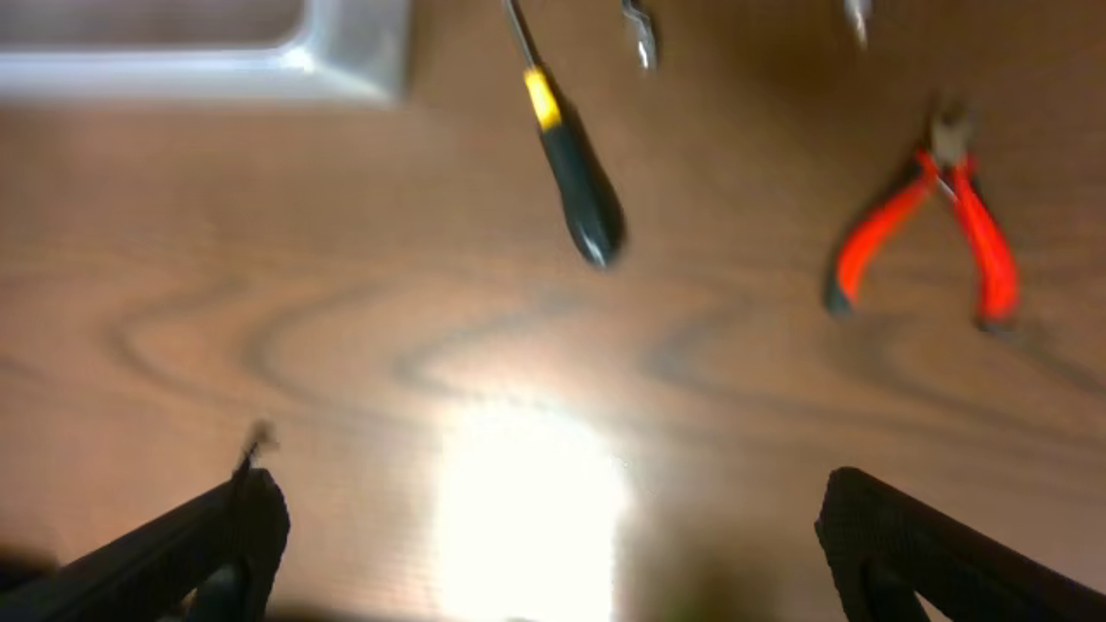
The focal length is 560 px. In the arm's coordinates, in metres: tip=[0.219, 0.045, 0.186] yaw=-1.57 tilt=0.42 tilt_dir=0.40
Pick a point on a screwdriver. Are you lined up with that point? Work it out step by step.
Screwdriver: at (593, 215)
Where the gripper would land: (614, 358)
Error right in the image: about -0.010 m
Error up in the image: about 0.072 m
Image right, in the arm's axes = (cos(yaw), sin(yaw)) = (cos(-1.57), sin(-1.57)) = (0.001, -1.000)
Image up, in the arm's axes = (-sin(yaw), cos(yaw)) = (1.000, 0.001)
Move = error right * image right + error up * image up = -0.010 * (0.001, -1.000) + 0.072 * (1.000, 0.001) = (0.072, 0.010) m
Target = tip + move = (0.219, 0.045) + (0.072, 0.010) = (0.291, 0.055) m
Distance to move = sqrt(0.072^2 + 0.010^2) = 0.073 m
Lined up (within 0.02 m)? 0.073 >= 0.02, so no
